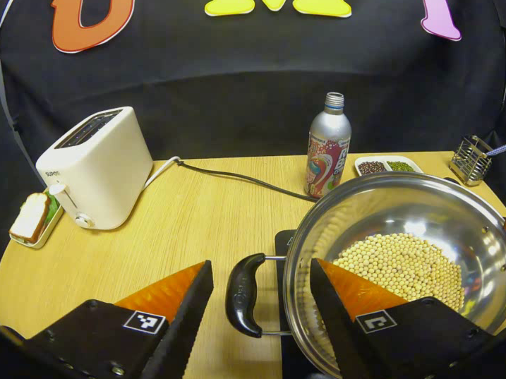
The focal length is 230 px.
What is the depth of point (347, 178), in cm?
40.3
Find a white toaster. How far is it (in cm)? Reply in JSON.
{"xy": [98, 166], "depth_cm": 26.3}
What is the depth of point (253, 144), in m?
0.596
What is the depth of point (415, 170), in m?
0.389
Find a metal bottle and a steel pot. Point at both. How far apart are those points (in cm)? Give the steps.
Metal bottle: pixel (328, 145), depth ~ 30.4 cm
Steel pot: pixel (416, 209), depth ~ 22.2 cm
Gap in the image plane ~ 12.9 cm
Depth gap = 30.4 - 22.2 = 8.2 cm
Total distance = sqrt(gap in the image plane**2 + depth gap**2) = sqrt(12.9**2 + 8.2**2) = 15.3 cm
